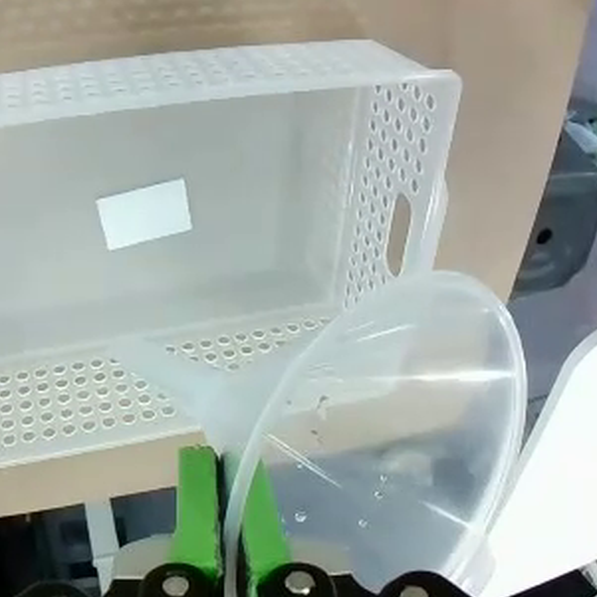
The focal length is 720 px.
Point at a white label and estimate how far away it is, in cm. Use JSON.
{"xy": [143, 215], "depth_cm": 40.4}
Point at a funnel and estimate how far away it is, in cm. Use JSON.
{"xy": [381, 423], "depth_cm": 17.6}
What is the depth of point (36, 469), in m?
0.517
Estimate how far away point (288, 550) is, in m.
0.115
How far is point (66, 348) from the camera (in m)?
0.451
